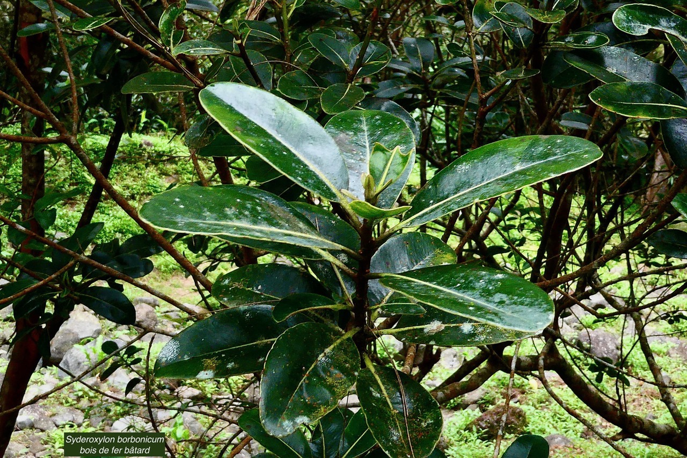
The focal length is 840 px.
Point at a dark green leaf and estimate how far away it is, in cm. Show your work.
Pixel: (232, 215)
Opposite edges: (146, 203), (343, 247)
Span in the image = sqrt((343 - 146)**2 + (247 - 203)**2) = 202 px
Actual span ~ 14.5 cm
Depth = focal length * actual span / span in the image = 840 * 14.5 / 202 = 60.3 cm
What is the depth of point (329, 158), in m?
0.620
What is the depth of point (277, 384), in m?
0.615
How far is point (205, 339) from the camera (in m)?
0.660
